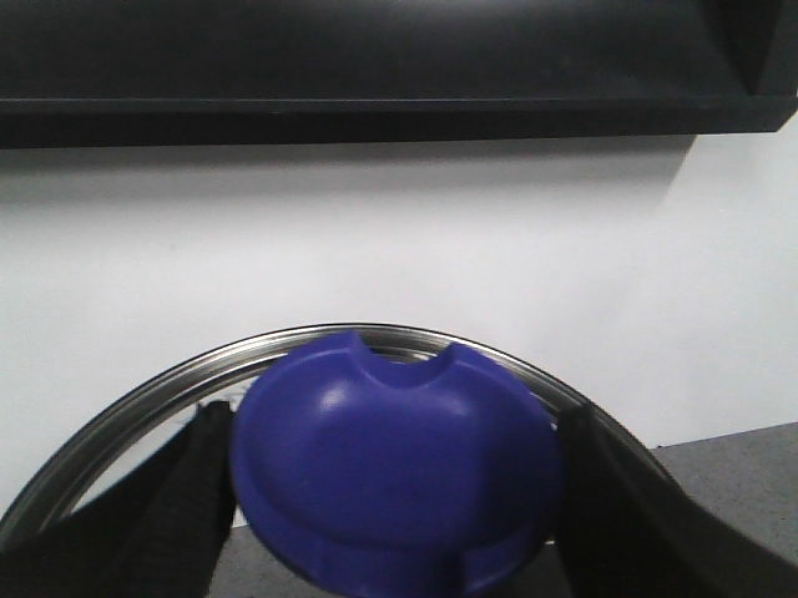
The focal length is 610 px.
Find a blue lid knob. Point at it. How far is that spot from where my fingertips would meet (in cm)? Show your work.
Where the fingertips would meet: at (397, 448), depth ≈ 11.6 cm
Blue lid knob: at (397, 480), depth ≈ 11.5 cm
Ahead = object depth − fingertip depth = 11.5 − 11.6 = -0.1 cm
Right of the fingertips ≈ 0.0 cm
Down from the fingertips ≈ 0.5 cm
Total distance = √(ahead² + right² + down²) = √((-0.1)² + 0.0² + 0.5²) = 0.5 cm
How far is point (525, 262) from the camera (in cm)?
44.9
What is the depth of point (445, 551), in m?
0.104
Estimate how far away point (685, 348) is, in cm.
53.4
